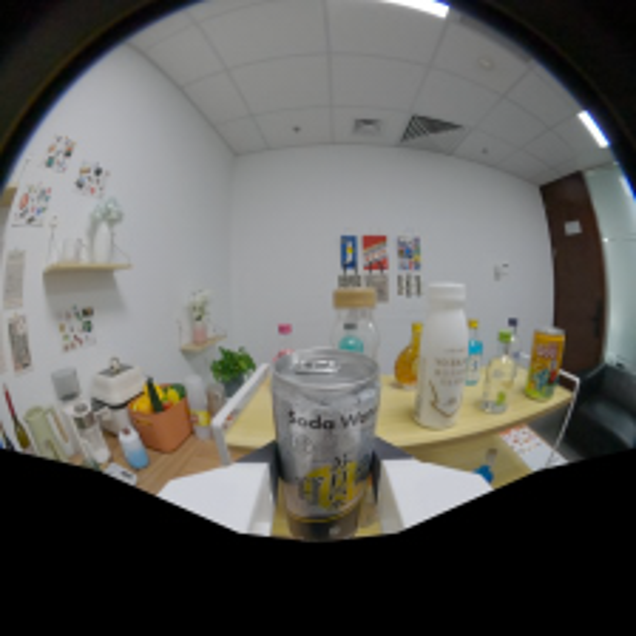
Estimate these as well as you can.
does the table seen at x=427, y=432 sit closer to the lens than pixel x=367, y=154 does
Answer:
yes
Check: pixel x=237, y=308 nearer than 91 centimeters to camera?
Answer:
no
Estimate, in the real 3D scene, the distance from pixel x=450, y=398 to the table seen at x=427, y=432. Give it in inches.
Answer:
Around 1.7 inches.
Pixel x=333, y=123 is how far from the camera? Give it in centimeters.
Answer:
Roughly 151.3 centimeters.
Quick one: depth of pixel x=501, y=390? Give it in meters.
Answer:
Close to 0.213 meters.
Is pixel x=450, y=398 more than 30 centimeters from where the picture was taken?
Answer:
no
